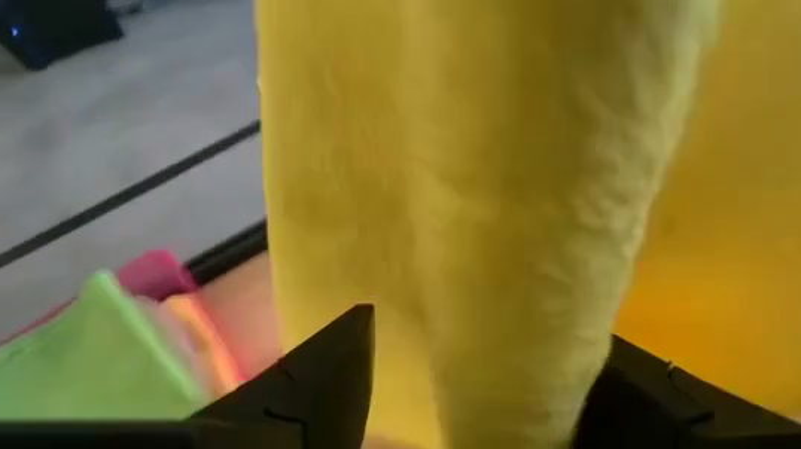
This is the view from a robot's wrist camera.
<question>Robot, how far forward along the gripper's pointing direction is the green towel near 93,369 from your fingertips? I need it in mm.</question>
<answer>189</answer>
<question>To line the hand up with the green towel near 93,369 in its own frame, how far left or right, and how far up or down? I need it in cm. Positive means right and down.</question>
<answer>[-23.3, 13.9]</answer>
